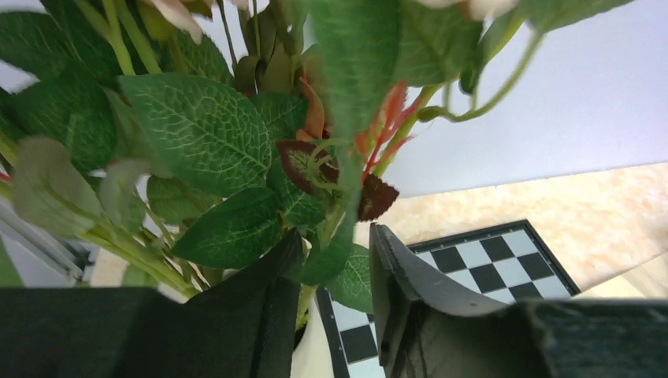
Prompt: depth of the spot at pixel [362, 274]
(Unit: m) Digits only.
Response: 0.169

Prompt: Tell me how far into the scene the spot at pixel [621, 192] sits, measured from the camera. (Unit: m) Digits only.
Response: 0.554

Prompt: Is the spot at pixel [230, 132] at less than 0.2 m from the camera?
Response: yep

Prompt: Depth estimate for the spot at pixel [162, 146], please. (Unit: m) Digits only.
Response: 0.117

